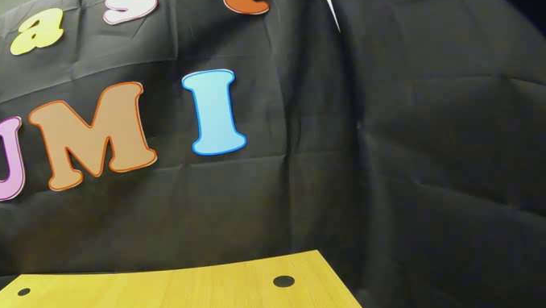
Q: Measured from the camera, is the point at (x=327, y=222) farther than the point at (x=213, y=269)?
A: Yes.
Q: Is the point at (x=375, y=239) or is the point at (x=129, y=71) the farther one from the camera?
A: The point at (x=375, y=239) is the more distant one.
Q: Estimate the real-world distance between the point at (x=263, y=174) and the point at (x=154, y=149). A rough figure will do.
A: I get 13 inches.
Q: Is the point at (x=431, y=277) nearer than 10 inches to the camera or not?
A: No.
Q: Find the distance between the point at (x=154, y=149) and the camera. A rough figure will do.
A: That's 29 inches.
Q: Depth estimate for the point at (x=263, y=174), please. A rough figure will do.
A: Around 32 inches.
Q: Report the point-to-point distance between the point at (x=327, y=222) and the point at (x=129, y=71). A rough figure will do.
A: Best guess: 34 inches.
